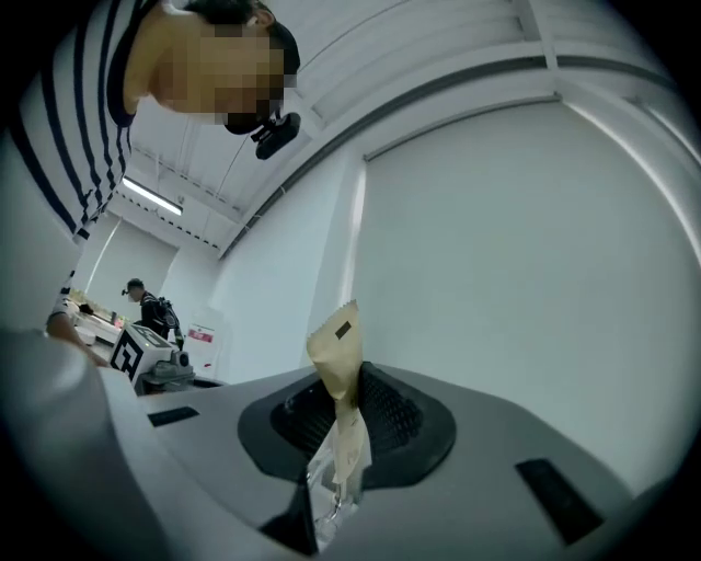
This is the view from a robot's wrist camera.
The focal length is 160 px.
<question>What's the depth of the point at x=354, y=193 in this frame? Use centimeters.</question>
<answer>90.1 cm</answer>
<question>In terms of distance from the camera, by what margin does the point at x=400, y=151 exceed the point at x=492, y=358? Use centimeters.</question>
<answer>61.1 cm</answer>
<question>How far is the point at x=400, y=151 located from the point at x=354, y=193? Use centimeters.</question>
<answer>46.8 cm</answer>
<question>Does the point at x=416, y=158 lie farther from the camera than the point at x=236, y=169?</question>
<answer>no</answer>
